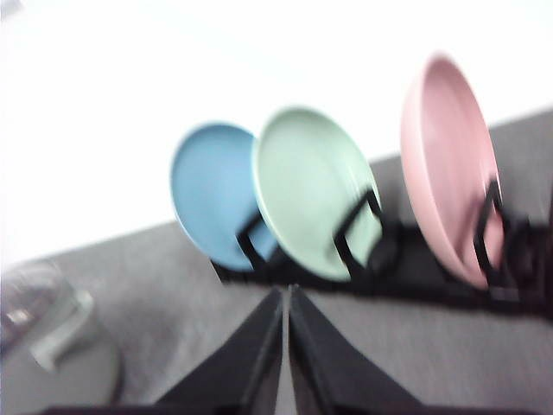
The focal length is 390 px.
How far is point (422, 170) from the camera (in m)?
0.285
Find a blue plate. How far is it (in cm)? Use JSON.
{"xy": [212, 179], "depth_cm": 52.8}
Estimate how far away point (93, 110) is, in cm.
77.5
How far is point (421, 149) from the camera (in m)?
0.286
